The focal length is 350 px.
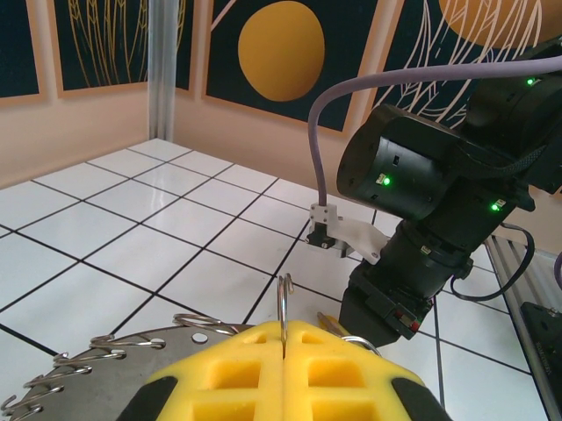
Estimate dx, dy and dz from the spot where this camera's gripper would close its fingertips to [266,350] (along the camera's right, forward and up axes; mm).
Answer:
(-4, -19, 5)

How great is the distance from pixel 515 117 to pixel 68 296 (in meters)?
0.40

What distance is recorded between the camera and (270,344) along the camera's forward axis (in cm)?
7.7

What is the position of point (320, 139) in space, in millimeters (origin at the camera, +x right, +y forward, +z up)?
(83, 705, 149)

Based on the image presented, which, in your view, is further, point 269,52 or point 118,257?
point 269,52

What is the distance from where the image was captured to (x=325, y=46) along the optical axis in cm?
63.6

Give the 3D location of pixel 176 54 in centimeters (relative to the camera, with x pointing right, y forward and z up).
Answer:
(-21.9, 73.9, 33.8)

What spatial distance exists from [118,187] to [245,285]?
286mm

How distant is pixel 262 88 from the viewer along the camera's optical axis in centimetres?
70.6

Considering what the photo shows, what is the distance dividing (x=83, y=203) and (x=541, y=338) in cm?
61.5

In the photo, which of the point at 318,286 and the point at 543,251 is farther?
the point at 543,251

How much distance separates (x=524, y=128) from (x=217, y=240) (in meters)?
0.37

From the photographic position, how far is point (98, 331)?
1.033ft

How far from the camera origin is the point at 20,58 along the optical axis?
48.8 centimetres

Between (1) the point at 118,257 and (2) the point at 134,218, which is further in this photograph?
(2) the point at 134,218

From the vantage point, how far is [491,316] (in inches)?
17.43

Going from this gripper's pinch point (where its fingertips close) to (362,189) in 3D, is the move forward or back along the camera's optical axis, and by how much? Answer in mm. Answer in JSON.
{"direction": "forward", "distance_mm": 141}

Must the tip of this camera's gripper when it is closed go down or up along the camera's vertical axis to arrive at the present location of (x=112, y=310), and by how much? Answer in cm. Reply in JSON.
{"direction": "down", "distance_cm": 6.2}

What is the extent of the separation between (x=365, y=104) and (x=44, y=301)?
58.0 cm

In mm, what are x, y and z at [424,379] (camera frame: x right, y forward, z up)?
(142, 336, -163)

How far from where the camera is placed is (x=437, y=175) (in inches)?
9.24

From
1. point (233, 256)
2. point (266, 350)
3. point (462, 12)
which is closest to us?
point (266, 350)

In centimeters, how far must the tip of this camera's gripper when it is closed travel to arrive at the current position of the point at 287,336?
1.4

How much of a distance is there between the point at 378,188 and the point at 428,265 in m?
0.08

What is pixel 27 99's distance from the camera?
51.4 centimetres

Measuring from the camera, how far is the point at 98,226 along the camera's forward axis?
1.476 feet

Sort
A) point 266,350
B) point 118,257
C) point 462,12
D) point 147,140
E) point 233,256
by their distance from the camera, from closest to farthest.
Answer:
point 266,350
point 118,257
point 233,256
point 462,12
point 147,140
